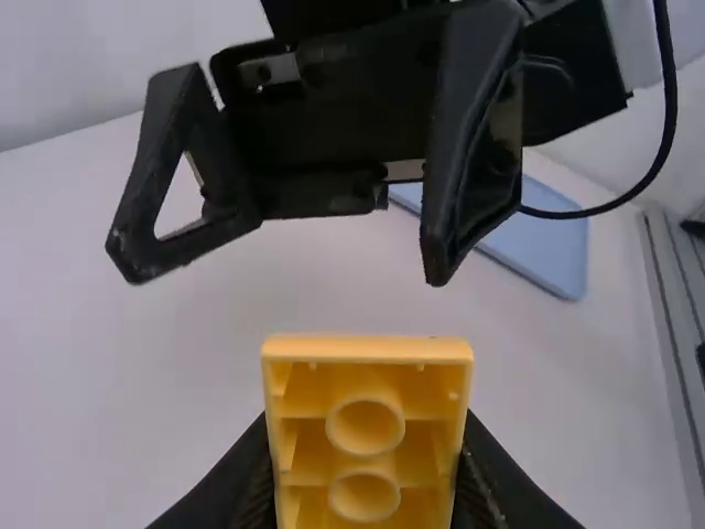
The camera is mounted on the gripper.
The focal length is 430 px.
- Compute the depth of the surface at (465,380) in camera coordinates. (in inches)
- Maybe 2.6in.
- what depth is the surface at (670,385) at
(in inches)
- Somewhere near 18.5in.
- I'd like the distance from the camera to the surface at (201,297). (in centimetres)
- Depth: 34.2cm.
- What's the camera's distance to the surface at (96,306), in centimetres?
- Somewhere near 30.5cm.
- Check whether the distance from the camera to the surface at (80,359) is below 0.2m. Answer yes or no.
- no
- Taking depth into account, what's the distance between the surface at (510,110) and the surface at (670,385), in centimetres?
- Somewhere around 48.1cm.
